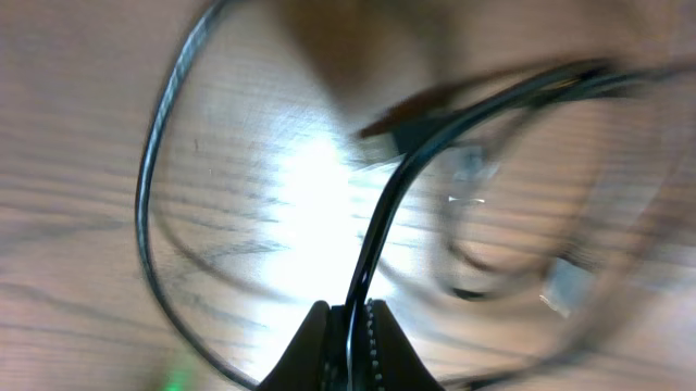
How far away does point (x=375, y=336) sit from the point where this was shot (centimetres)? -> around 7.3 centimetres
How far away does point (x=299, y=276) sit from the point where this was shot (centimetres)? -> around 17.0 centimetres
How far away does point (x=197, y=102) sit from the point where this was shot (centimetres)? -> around 12.6 centimetres
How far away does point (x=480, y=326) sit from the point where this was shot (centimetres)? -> around 19.3 centimetres
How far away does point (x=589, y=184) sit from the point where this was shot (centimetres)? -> around 14.9 centimetres
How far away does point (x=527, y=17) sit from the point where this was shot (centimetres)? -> around 11.5 centimetres
